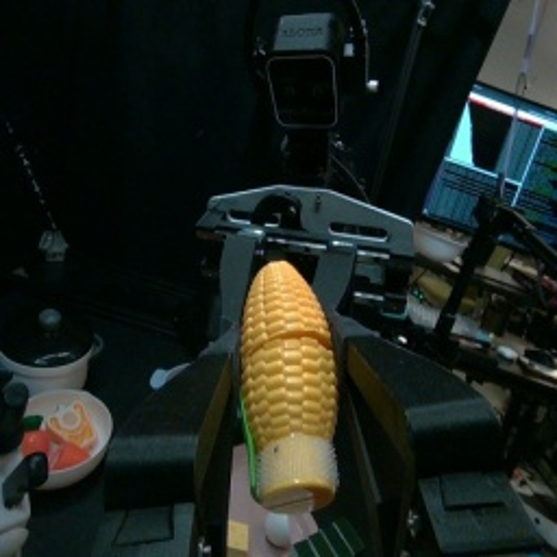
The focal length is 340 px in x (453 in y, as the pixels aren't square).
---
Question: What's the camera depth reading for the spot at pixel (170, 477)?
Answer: 69 millimeters

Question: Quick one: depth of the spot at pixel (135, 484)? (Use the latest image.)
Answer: 69 millimeters

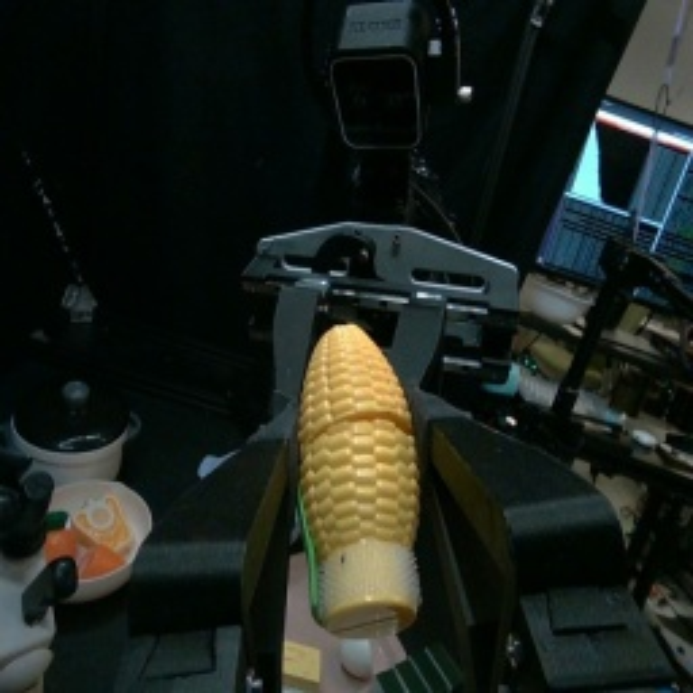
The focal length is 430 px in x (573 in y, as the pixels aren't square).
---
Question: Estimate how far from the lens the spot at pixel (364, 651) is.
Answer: 398 millimeters

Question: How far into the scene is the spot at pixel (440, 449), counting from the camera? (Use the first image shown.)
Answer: 72 millimeters

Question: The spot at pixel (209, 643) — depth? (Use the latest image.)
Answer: 69 millimeters

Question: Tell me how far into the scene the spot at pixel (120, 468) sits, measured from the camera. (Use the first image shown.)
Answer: 70 millimeters

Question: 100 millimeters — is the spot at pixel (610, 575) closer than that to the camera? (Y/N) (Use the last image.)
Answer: Y

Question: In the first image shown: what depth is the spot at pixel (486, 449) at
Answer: 72 millimeters

